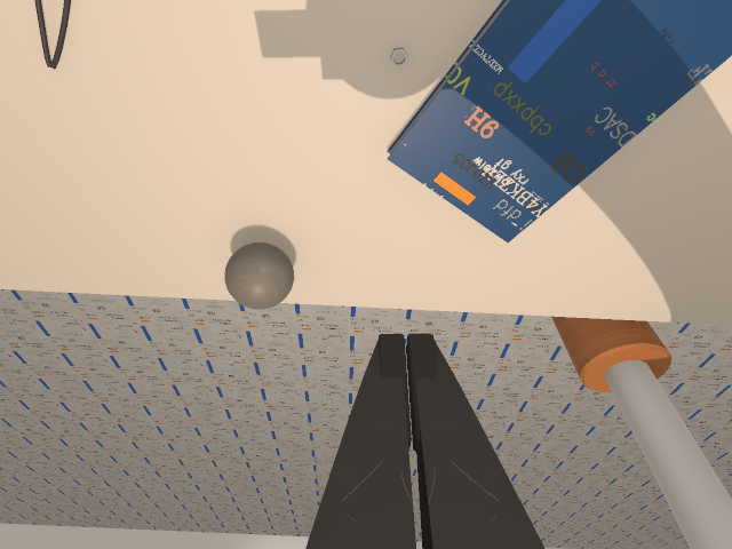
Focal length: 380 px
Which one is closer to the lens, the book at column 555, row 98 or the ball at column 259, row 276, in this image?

book

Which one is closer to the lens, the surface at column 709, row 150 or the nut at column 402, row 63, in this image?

nut at column 402, row 63

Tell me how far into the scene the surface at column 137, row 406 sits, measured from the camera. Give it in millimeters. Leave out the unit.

2209

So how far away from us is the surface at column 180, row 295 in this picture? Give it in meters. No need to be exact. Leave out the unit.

0.38

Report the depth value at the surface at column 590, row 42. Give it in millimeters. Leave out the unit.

216

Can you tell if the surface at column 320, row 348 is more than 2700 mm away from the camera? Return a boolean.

false

